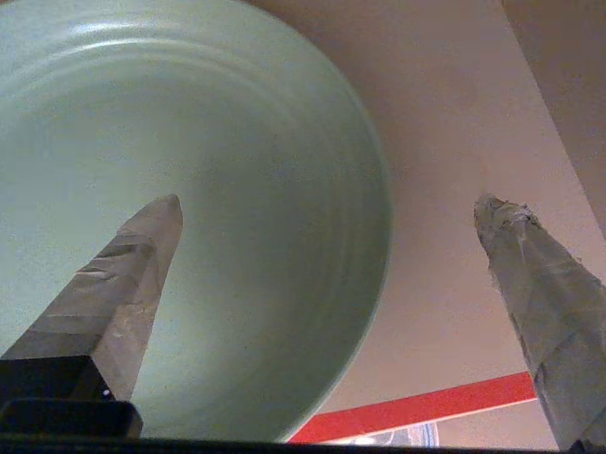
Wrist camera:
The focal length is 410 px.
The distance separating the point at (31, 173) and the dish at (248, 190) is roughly 9.1 cm.
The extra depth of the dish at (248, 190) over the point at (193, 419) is 3.1 cm.
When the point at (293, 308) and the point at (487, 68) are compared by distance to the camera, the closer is the point at (293, 308).
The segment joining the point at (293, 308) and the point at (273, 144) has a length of 6.9 cm.
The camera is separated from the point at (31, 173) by 16.7 cm.
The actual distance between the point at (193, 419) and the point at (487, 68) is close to 19.8 cm.
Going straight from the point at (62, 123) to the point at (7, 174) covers 3.1 cm.
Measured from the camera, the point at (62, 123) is 17.4 cm away.
